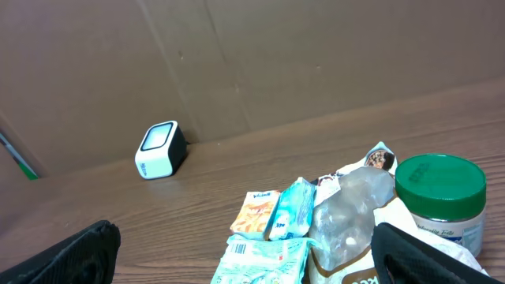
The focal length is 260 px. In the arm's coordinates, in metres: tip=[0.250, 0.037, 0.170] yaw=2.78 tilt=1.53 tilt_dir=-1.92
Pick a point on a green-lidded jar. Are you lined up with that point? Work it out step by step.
Green-lidded jar: pixel (440, 181)
Going straight down, the gripper lands: below the picture
Error right in the picture ≈ 0.139 m
Error up in the picture ≈ 0.110 m
Picture right, in the arm's axes = (cos(yaw), sin(yaw)) = (cos(2.78), sin(2.78)) = (-0.935, 0.354)
Picture up, in the arm's axes = (-sin(yaw), cos(yaw)) = (-0.354, -0.935)
Move = error right × picture right + error up × picture up = 0.139 × (-0.935, 0.354) + 0.110 × (-0.354, -0.935) = (-0.169, -0.054) m
Target = tip + move = (0.250, 0.037) + (-0.169, -0.054) = (0.081, -0.017) m
Distance to move = √((-0.169)² + (-0.054)²) = 0.177 m
Lined up (within 0.02 m)? 0.177 ≥ 0.02, so no
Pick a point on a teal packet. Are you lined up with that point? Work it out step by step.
Teal packet: pixel (295, 207)
Going straight down, the gripper lands: below the picture
Error right in the picture ≈ 0.009 m
Error up in the picture ≈ 0.167 m
Picture right, in the arm's axes = (cos(yaw), sin(yaw)) = (cos(2.78), sin(2.78)) = (-0.935, 0.354)
Picture up, in the arm's axes = (-sin(yaw), cos(yaw)) = (-0.354, -0.935)
Move = error right × picture right + error up × picture up = 0.009 × (-0.935, 0.354) + 0.167 × (-0.354, -0.935) = (-0.068, -0.153) m
Target = tip + move = (0.250, 0.037) + (-0.068, -0.153) = (0.182, -0.116) m
Distance to move = √((-0.068)² + (-0.153)²) = 0.167 m
Lined up (within 0.02 m)? 0.167 ≥ 0.02, so no
